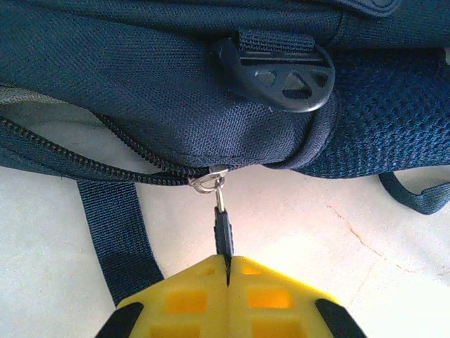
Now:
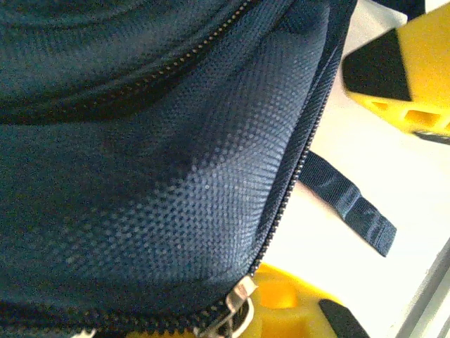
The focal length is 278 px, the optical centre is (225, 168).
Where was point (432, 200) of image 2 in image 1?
out of view
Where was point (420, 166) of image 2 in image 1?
out of view
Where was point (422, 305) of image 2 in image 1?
out of view
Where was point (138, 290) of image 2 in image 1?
on the gripper
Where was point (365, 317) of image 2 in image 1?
out of view
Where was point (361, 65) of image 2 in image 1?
moved
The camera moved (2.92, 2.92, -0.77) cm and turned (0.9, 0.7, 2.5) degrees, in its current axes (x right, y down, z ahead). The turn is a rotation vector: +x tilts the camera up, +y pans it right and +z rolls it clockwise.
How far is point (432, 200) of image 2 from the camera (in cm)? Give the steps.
Same point in image 1: out of view, so can't triangulate
Depth ≈ 23.5 cm
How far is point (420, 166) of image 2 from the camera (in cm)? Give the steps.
Same point in image 1: out of view, so can't triangulate
Depth ≈ 23.6 cm
